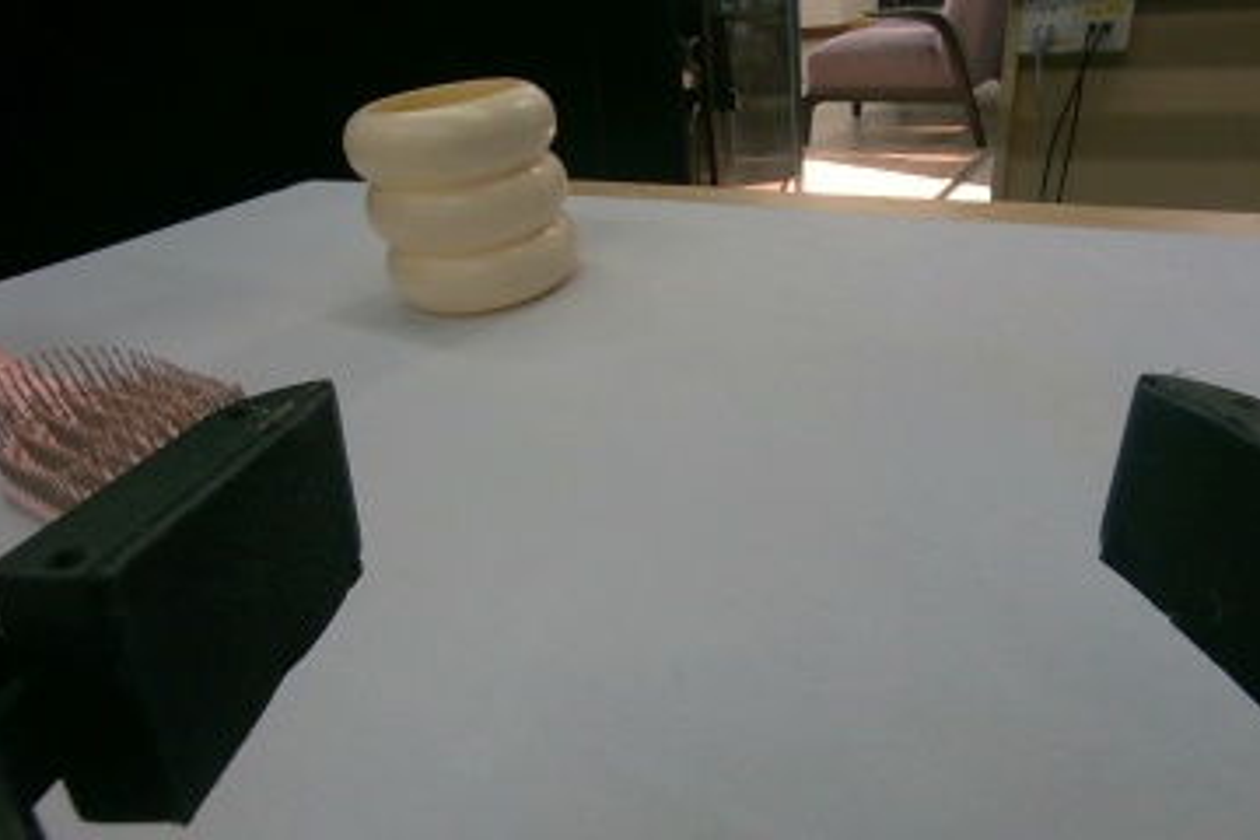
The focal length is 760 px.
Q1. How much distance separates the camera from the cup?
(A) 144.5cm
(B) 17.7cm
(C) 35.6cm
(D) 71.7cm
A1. C

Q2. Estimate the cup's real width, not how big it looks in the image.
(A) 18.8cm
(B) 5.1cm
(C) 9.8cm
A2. C

